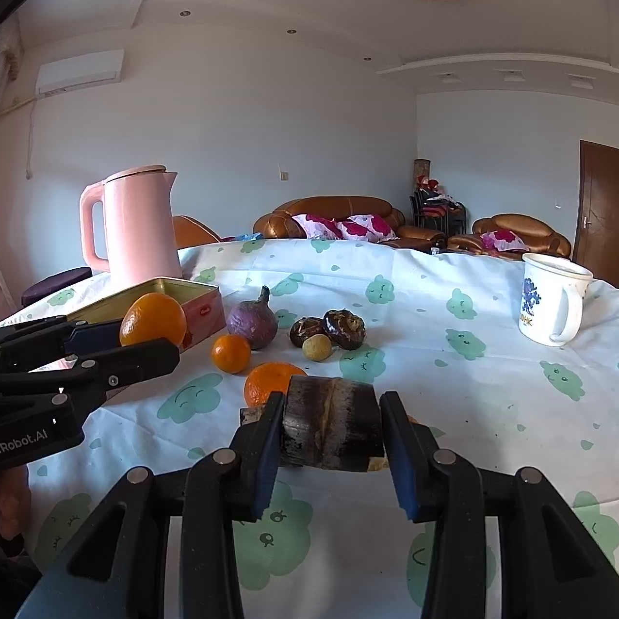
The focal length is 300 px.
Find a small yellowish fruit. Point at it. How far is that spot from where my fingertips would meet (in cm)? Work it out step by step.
Where the fingertips would meet: pixel (334, 404), depth ≈ 12.9 cm
Small yellowish fruit: pixel (316, 349), depth ≈ 26.7 cm
Ahead = object depth − fingertip depth = 26.7 − 12.9 = 13.8 cm
Right of the fingertips ≈ -1.5 cm
Down from the fingertips ≈ -1.3 cm
Distance = √(ahead² + right² + down²) = √(13.8² + (-1.5)² + (-1.3)²) = 13.9 cm
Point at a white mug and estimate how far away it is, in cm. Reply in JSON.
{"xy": [551, 304], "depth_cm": 27.1}
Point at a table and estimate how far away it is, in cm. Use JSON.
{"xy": [522, 401], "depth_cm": 20.6}
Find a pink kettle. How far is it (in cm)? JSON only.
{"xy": [139, 231], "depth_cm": 39.6}
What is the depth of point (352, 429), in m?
0.096
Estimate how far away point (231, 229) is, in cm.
262.8
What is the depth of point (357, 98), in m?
3.055
